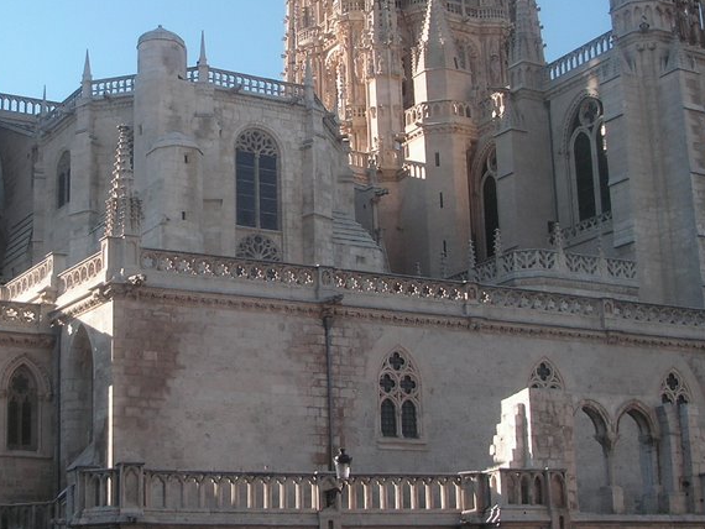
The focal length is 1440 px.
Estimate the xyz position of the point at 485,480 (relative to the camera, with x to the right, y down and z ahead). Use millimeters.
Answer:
(2253, 3662, 24909)

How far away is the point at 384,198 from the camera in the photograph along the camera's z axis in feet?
175

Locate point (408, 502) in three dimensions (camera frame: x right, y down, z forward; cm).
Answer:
(95, 403, 2482)

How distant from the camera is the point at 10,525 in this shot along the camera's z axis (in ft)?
92.3

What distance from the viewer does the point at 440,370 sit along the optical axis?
31.0 meters

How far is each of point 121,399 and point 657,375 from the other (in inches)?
546

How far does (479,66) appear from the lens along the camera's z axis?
64158 mm

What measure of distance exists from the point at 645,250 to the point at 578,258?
2.60 m

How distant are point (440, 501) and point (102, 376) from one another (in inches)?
272

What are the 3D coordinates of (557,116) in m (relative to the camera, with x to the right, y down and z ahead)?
(6.75, -4.88, 47.78)

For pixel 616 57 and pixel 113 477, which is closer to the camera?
pixel 113 477

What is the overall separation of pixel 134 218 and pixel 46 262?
16.0ft

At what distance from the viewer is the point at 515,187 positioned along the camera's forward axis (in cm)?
4724

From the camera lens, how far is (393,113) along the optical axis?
58.7 meters

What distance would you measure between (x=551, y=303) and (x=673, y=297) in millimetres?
10791

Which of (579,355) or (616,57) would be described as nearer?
(579,355)

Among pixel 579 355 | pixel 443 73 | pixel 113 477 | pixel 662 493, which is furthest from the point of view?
pixel 443 73

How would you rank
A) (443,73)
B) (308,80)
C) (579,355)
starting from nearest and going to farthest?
(579,355), (308,80), (443,73)

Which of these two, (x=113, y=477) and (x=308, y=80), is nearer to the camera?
(x=113, y=477)

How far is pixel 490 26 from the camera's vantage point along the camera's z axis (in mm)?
64652

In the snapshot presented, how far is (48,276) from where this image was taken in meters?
31.3

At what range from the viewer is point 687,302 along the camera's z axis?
42091 millimetres

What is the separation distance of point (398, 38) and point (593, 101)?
16.7 m
